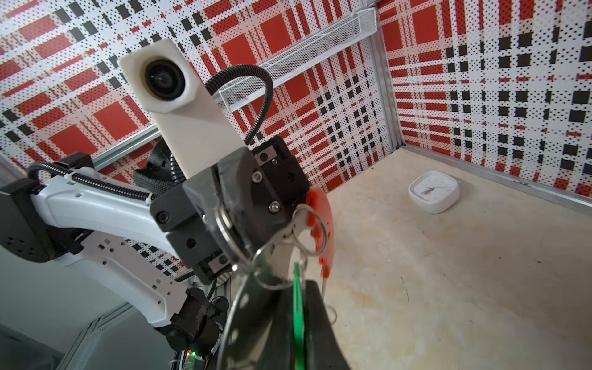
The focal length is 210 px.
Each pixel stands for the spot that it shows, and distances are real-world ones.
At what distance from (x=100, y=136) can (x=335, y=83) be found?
684 millimetres

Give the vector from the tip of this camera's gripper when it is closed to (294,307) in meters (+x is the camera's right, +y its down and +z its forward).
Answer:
(-0.001, -0.009, -0.023)

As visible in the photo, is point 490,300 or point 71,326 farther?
point 71,326

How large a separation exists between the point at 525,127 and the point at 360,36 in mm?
430

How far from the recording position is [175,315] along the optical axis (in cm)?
38.2

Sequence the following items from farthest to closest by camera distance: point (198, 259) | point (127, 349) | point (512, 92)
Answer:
point (127, 349) → point (512, 92) → point (198, 259)

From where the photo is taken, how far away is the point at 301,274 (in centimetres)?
8.3

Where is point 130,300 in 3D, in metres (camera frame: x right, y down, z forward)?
(-0.287, 0.190, 0.351)

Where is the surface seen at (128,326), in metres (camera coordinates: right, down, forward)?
(-0.533, 0.424, 0.646)

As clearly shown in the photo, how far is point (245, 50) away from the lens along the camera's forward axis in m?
0.573

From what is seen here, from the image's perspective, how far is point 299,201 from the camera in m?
0.157

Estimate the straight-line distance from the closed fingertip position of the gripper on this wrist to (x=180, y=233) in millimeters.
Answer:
88

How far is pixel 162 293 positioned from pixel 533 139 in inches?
31.50

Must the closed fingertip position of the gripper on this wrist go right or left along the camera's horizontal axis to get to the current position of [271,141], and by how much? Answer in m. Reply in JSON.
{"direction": "left", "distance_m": 0.021}

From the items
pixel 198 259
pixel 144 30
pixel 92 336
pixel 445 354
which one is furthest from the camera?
pixel 92 336

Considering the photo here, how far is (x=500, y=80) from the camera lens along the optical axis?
0.440 m

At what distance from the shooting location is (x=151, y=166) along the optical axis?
20.1cm

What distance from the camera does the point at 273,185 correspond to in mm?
157

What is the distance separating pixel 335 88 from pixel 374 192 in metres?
0.344

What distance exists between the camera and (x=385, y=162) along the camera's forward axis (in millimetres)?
734

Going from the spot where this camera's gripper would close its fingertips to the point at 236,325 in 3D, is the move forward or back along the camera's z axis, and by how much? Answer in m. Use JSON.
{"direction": "back", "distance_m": 0.027}

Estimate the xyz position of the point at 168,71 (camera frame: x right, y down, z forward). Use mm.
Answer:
(-76, -59, 120)

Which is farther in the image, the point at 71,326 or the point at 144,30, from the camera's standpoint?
the point at 71,326

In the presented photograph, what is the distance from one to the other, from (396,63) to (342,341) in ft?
2.339

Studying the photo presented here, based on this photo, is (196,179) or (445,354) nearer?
(196,179)

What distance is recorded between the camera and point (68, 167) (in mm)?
289

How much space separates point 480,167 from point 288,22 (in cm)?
64.4
